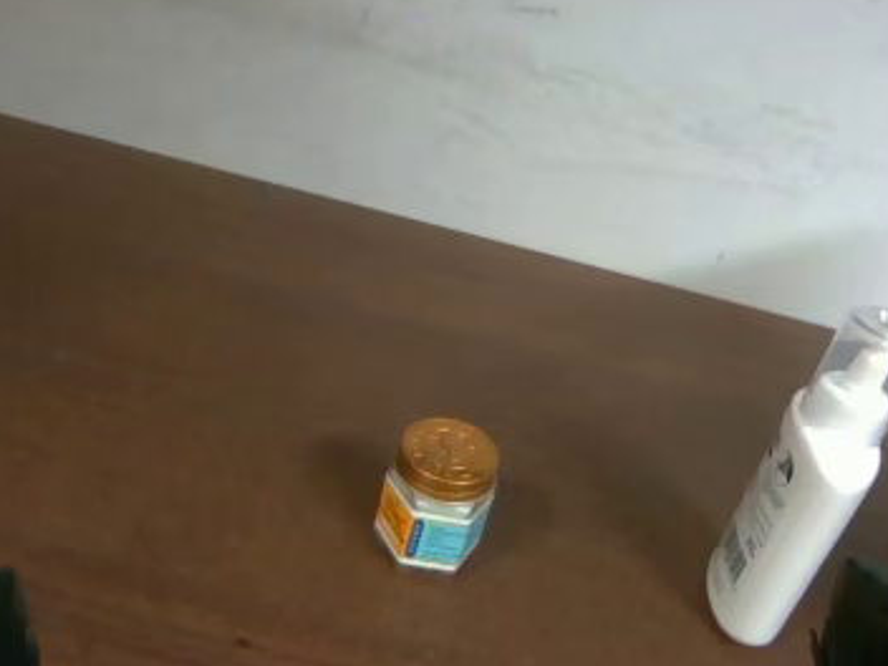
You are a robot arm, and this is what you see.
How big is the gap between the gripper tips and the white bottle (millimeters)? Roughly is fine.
about 238 mm
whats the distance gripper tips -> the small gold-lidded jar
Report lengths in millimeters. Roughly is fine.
about 220 mm
